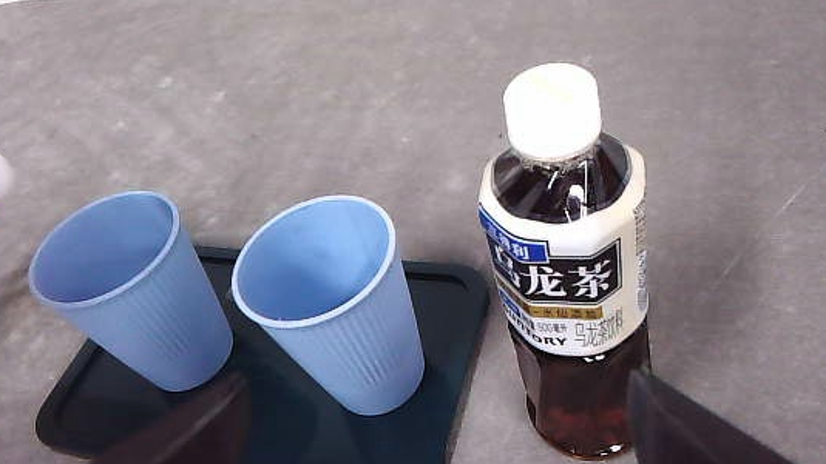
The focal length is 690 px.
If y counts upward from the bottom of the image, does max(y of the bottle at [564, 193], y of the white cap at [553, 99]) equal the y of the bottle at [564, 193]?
no

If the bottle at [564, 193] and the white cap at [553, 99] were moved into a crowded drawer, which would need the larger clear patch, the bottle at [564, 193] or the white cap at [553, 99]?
the bottle

